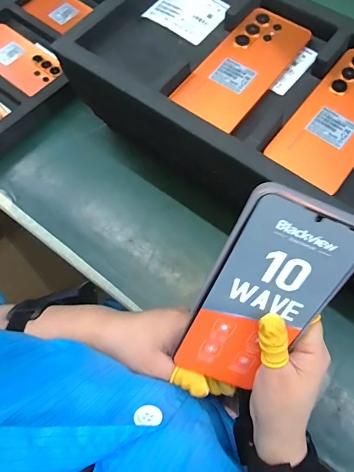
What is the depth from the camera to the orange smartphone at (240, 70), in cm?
36.1
